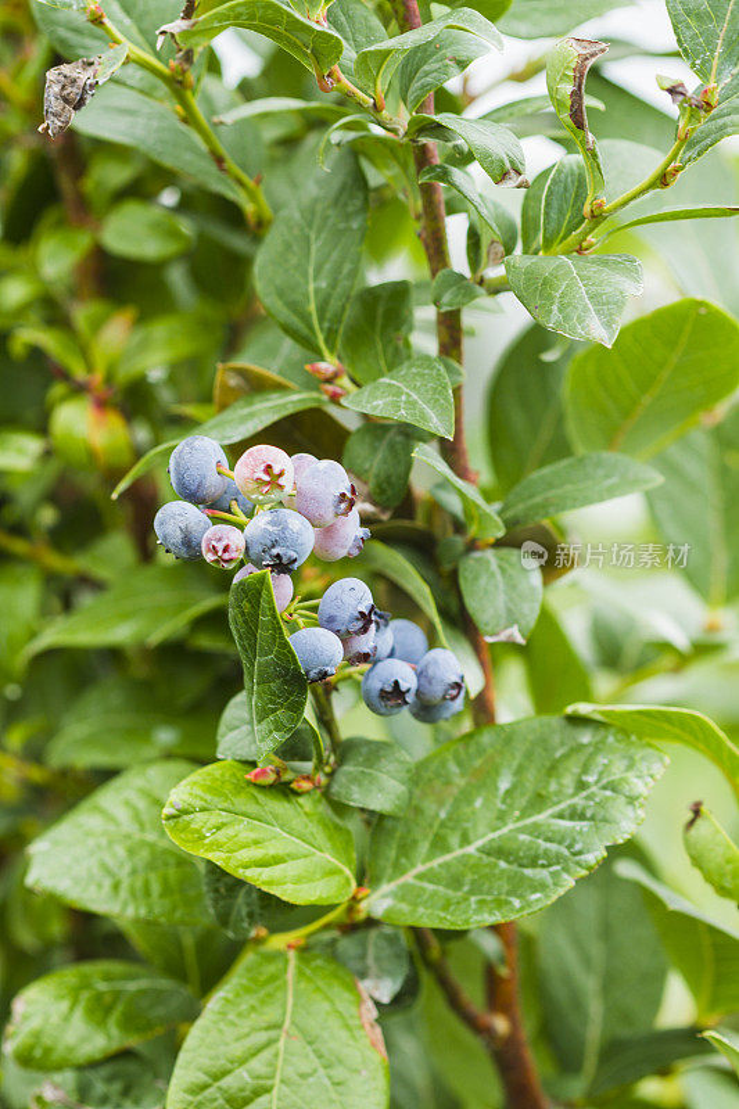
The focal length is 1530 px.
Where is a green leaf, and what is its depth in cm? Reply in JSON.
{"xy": [506, 822], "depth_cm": 32.2}
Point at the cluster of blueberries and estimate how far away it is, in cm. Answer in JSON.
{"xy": [282, 544], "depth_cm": 27.7}
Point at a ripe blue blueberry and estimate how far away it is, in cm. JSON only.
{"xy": [197, 470], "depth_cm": 28.8}
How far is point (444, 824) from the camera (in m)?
0.33
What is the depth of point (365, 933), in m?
0.34
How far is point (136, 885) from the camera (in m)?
0.36
